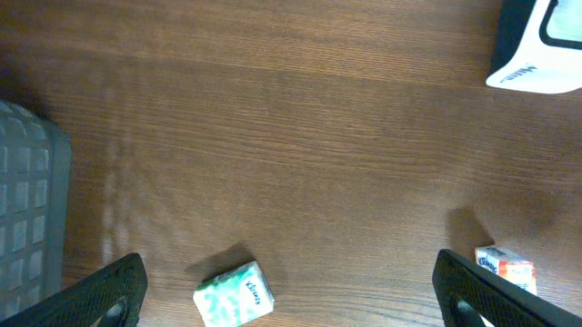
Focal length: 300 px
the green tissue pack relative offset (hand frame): 61 mm left, 194 mm down and 145 mm forward.
